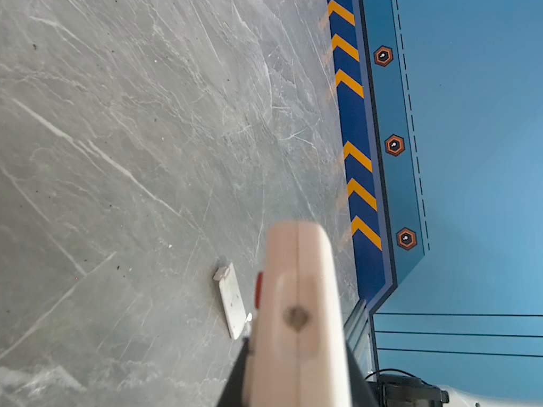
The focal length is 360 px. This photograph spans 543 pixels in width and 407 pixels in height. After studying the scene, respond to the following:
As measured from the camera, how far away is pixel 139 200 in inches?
9.23

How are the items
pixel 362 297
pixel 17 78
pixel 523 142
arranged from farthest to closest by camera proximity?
1. pixel 362 297
2. pixel 523 142
3. pixel 17 78

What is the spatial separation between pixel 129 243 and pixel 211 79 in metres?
0.157

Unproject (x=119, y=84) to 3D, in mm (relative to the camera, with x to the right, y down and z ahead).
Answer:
(-94, -71, 223)

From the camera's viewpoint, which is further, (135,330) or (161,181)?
(161,181)

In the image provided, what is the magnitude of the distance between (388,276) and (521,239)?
277mm

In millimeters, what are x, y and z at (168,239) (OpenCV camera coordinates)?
(-70, 21, 259)

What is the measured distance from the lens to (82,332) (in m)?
0.199

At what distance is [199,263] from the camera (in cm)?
28.7

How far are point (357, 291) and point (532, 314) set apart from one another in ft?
1.114

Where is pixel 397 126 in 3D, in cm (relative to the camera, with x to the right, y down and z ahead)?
(28.7, -16.6, 78.4)

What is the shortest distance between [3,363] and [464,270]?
78.2cm

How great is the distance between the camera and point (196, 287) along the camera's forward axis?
0.284m

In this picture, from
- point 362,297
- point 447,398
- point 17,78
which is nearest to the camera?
point 17,78

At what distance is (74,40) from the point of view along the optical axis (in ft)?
0.641

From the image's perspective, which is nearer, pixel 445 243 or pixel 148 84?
pixel 148 84

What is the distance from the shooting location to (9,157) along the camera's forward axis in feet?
0.547

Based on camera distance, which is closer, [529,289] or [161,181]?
[161,181]

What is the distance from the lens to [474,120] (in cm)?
71.4

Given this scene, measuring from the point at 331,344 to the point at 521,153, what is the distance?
801 mm

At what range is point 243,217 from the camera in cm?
35.2

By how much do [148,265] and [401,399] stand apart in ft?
1.239

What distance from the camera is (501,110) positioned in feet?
2.266
